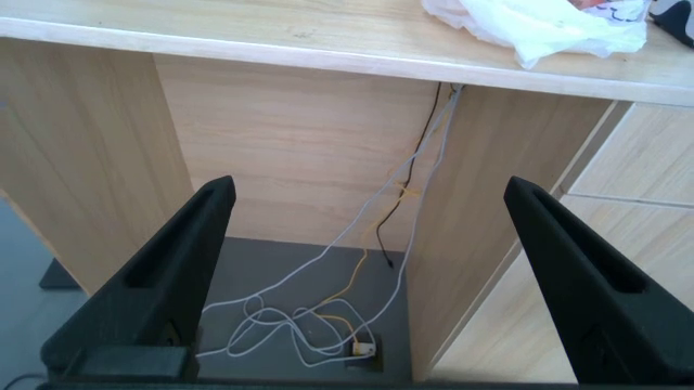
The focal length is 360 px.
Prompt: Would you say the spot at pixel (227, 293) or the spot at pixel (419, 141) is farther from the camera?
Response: the spot at pixel (227, 293)

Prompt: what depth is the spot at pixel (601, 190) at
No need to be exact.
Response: 41 centimeters

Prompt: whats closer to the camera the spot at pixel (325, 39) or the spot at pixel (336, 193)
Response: the spot at pixel (325, 39)

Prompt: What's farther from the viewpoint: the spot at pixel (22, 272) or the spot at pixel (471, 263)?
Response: the spot at pixel (22, 272)

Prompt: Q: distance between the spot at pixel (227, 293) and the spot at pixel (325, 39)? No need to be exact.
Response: 108 centimeters

